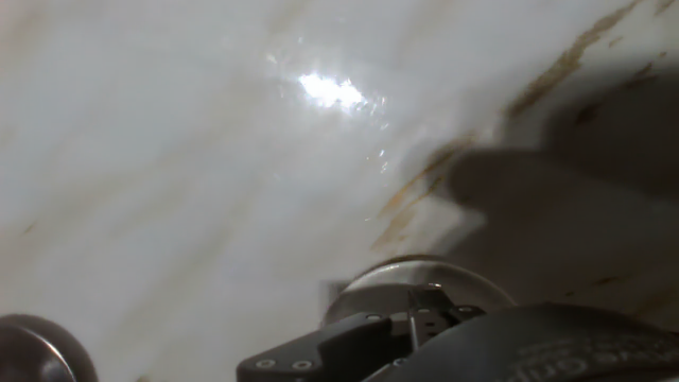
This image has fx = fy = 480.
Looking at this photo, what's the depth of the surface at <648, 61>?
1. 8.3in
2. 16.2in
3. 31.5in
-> 1.
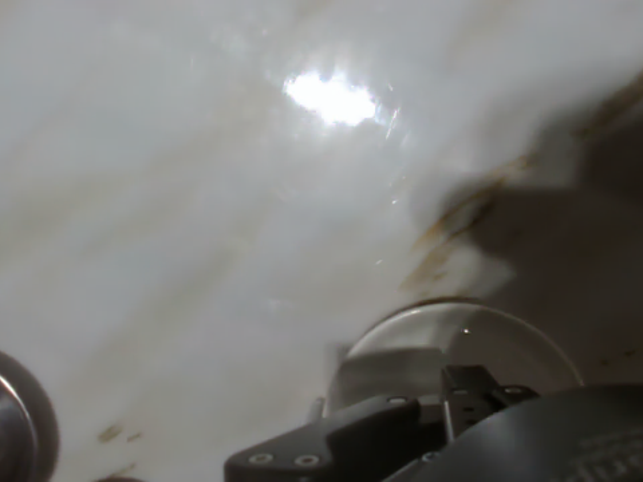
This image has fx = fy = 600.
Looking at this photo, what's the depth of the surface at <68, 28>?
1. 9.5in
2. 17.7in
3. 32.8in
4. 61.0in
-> 1.
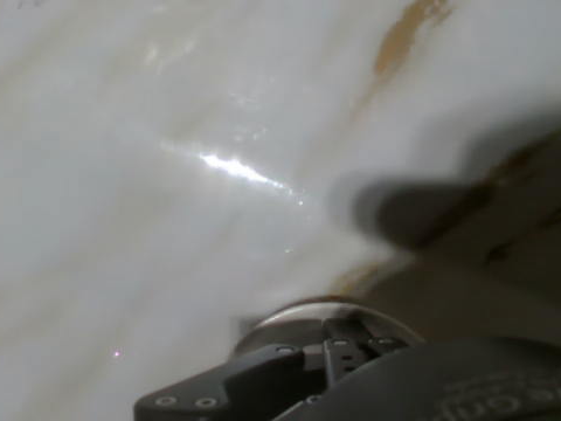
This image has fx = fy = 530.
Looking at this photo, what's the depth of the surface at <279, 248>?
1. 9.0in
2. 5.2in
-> 1.
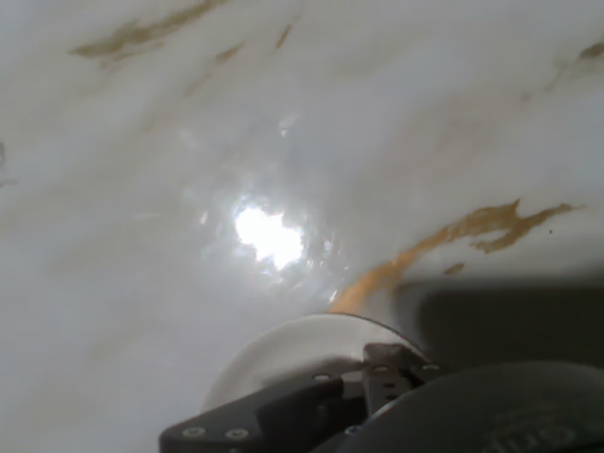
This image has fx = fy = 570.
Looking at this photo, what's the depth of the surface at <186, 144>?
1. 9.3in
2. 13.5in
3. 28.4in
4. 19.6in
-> 1.
